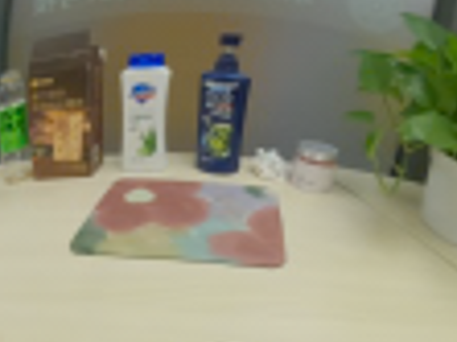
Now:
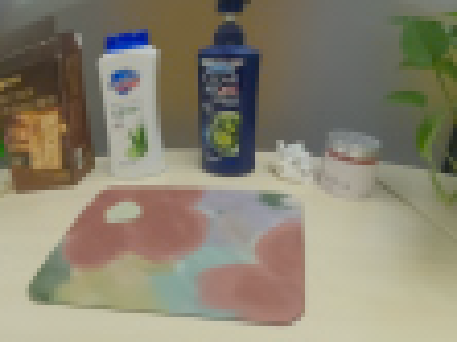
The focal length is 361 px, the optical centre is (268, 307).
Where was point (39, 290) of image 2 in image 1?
[81, 246]
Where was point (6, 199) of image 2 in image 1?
[23, 186]
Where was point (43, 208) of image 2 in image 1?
[65, 191]
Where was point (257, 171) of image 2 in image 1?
[240, 171]
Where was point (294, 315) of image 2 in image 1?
[280, 261]
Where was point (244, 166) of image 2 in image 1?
[231, 167]
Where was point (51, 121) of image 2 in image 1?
[77, 120]
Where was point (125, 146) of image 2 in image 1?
[137, 146]
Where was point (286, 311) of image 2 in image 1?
[274, 258]
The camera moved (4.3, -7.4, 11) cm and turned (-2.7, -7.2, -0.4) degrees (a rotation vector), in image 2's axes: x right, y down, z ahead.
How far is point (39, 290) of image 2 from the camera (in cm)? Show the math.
In image 1: (81, 246)
Lens distortion: too large to triangulate
Depth by eye ≈ 28.4 cm
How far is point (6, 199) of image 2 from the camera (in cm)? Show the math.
In image 1: (23, 186)
Lens distortion: too large to triangulate
Depth by eye ≈ 41.6 cm
